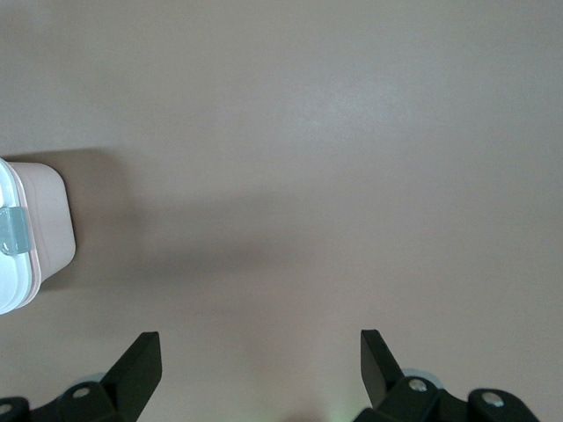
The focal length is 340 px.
> If I'm looking through this camera, how far away is the box @ [40, 220]? (Unit: mm) Format: JSON
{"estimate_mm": 523}
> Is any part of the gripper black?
Yes, the gripper's fingers are black.
> If you measured straight from the box @ [40, 220] to the spot at [317, 188] with a ruler, what would you get? (Unit: mm) Format: JSON
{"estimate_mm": 448}
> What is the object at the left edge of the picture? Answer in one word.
Container
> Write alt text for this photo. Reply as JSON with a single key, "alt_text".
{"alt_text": "A pale plastic container with a light blue lid lies at the left edge of a plain greyish surface, with two black gripper fingers at the bottom."}
